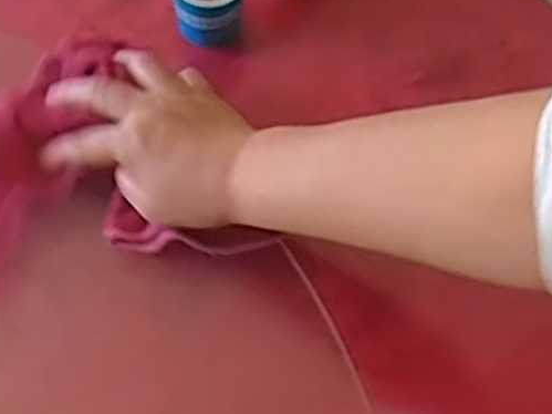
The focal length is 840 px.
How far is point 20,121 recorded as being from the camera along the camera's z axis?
557mm

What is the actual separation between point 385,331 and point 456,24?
276 mm

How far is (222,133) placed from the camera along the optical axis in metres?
0.534

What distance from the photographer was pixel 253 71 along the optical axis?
2.247ft

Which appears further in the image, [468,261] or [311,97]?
[311,97]

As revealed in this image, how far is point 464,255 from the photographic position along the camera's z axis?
1.368ft

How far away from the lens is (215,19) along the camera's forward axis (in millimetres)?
622

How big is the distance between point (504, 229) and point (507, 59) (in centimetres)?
34.7

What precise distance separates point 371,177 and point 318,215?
45 mm

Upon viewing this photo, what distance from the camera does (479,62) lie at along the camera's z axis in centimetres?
69.9

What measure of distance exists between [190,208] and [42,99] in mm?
147

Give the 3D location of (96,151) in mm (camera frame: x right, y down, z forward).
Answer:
(-117, -36, 544)

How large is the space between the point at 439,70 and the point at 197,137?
25.1 cm

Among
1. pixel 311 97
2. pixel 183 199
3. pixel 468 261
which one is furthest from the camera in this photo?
pixel 311 97

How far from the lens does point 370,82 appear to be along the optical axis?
0.684 metres

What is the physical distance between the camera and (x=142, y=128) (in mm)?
524

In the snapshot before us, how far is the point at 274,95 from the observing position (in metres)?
0.681

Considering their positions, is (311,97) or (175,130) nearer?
(175,130)

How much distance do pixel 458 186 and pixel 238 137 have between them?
0.183 metres

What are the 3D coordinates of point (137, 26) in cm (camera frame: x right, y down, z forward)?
(-11.1, -14.5, 67.2)

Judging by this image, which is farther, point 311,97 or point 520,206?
point 311,97

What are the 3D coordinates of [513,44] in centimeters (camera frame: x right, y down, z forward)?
(19.7, -13.4, 70.9)

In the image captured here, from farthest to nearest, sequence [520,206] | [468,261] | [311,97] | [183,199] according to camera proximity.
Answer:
1. [311,97]
2. [183,199]
3. [468,261]
4. [520,206]
